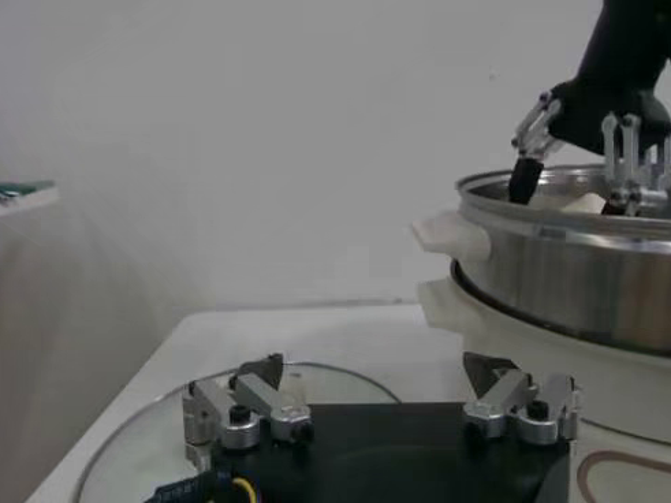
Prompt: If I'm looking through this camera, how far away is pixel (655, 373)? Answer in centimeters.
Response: Roughly 22.9 cm from the viewpoint.

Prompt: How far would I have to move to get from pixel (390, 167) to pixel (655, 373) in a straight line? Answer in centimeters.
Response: I'd say 46.6 cm.

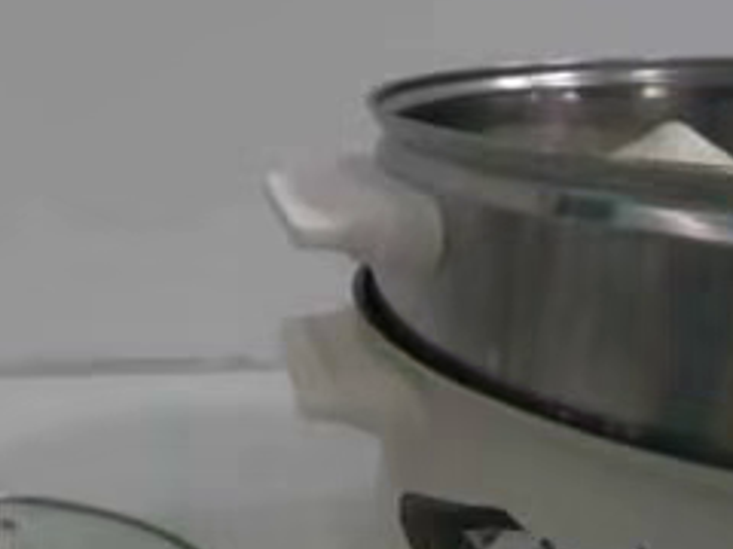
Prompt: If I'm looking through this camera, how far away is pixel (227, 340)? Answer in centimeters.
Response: Roughly 69.3 cm from the viewpoint.

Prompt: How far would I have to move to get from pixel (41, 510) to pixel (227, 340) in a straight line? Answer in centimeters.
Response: I'd say 22.8 cm.

